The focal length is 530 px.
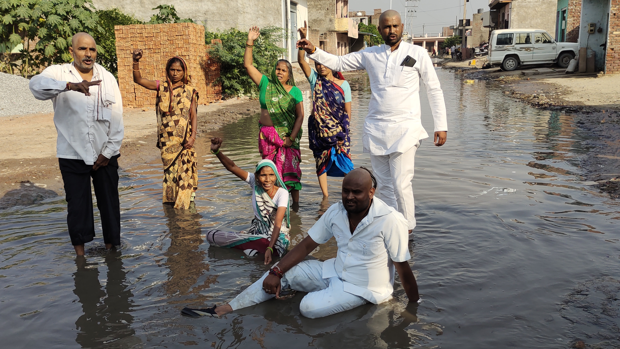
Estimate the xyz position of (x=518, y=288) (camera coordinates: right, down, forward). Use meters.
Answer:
(1.53, 0.84, 3.90)

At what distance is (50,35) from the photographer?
1858 centimetres

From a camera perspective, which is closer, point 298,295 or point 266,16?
point 298,295

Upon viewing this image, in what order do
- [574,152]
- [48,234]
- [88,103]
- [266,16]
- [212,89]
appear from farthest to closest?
[266,16], [212,89], [574,152], [48,234], [88,103]

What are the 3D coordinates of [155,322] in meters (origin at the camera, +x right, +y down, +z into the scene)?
(-1.04, 0.99, 3.53)

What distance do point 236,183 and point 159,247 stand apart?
2.62m

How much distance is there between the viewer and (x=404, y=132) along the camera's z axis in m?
4.62

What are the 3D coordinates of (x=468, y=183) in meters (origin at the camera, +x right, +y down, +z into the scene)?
(2.13, 0.12, 7.13)

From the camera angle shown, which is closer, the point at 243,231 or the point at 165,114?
the point at 243,231

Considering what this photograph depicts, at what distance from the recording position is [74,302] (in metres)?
3.85

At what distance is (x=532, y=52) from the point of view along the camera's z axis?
88.6ft

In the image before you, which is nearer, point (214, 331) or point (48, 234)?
point (214, 331)

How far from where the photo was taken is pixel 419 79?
4811 mm

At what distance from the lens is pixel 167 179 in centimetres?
630

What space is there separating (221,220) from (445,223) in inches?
94.5

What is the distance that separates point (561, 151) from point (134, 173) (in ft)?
23.0

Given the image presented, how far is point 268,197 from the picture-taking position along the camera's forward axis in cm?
479

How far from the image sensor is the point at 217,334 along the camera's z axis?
132 inches

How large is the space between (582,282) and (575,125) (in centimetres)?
863

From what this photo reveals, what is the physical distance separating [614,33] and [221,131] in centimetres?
1434

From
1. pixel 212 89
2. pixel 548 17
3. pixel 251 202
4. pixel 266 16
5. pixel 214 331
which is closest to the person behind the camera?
pixel 214 331

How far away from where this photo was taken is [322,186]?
6602mm

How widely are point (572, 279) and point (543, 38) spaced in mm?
25781
